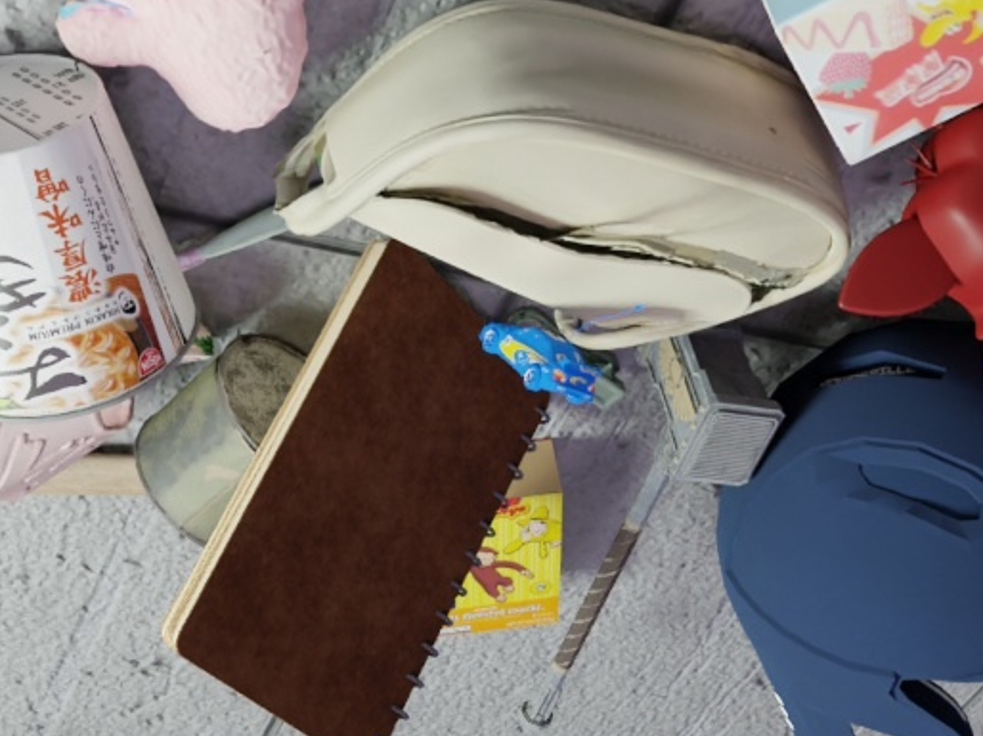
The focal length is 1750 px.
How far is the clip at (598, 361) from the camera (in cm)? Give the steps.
Edges: (516, 306), (620, 399)
True span parallel to the image plane: about 7.5 cm
Apparent span = sqrt((620 - 516)^2 + (399 - 306)^2) = 140 px
Depth = focal length * true span / apparent span = 1750 * 7.5 / 140 = 93.8 cm
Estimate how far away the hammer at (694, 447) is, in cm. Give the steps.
Edges: (682, 337), (546, 724)
True span parallel to the image plane: about 23.1 cm
Apparent span = sqrt((682 - 546)^2 + (724 - 337)^2) = 410 px
Depth = focal length * true span / apparent span = 1750 * 23.1 / 410 = 98.6 cm
